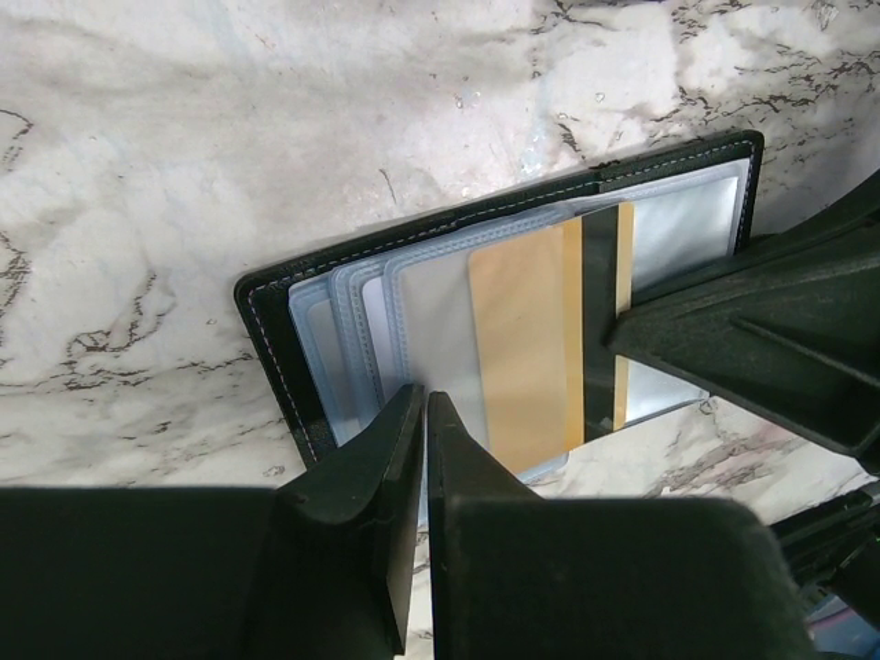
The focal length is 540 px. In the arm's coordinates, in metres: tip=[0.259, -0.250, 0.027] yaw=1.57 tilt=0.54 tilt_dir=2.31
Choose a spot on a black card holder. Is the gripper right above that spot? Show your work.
Black card holder: at (261, 292)
Spot straight below the gripper: (400, 373)
Offset right in the picture ≈ -0.035 m
Offset up in the picture ≈ 0.036 m
Picture right, in the arm's axes = (cos(yaw), sin(yaw)) = (cos(1.57), sin(1.57)) = (0.001, 1.000)
Picture up, in the arm's axes = (-sin(yaw), cos(yaw)) = (-1.000, 0.001)
Move = offset right · picture right + offset up · picture up = -0.035 · (0.001, 1.000) + 0.036 · (-1.000, 0.001) = (-0.036, -0.035) m
New position = tip + move = (0.259, -0.250) + (-0.036, -0.035) = (0.223, -0.285) m
Length of the move = √((-0.036)² + (-0.035)²) = 0.050 m
Lined up (within 0.02 m)? 0.050 ≥ 0.02, so no
